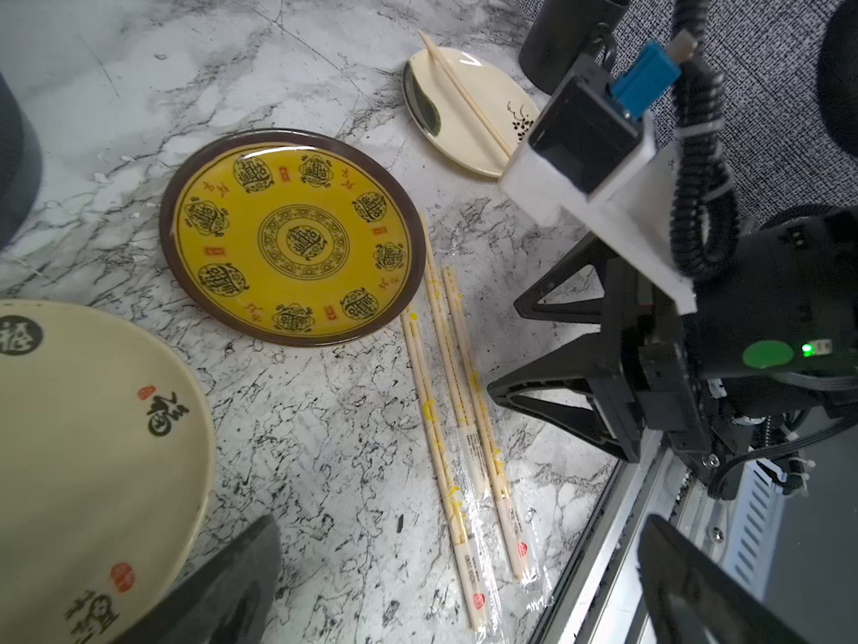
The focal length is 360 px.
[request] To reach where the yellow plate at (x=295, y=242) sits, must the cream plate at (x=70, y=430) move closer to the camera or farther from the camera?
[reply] farther
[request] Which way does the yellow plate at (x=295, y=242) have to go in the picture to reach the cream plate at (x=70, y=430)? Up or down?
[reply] down
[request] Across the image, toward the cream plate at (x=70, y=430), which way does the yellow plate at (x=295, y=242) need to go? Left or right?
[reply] left
